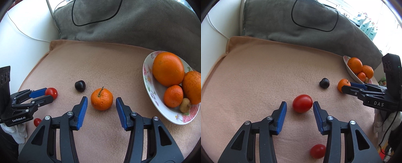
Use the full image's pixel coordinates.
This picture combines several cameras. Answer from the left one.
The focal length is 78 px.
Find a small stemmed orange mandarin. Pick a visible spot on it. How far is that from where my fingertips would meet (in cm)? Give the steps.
Where the fingertips would meet: pixel (101, 100), depth ≈ 12.9 cm
Small stemmed orange mandarin: pixel (101, 99), depth ≈ 11.0 cm
Ahead = object depth − fingertip depth = 11.0 − 12.9 = -1.9 cm
Right of the fingertips ≈ 0.0 cm
Down from the fingertips ≈ -0.7 cm
Distance = √(ahead² + right² + down²) = √((-1.9)² + 0.0² + (-0.7)²) = 2.0 cm
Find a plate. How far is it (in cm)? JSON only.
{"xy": [147, 80], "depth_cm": 11.5}
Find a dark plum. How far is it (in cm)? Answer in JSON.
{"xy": [80, 86], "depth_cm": 15.1}
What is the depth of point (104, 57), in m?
0.206
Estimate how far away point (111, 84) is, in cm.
15.4
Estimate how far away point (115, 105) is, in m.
0.128
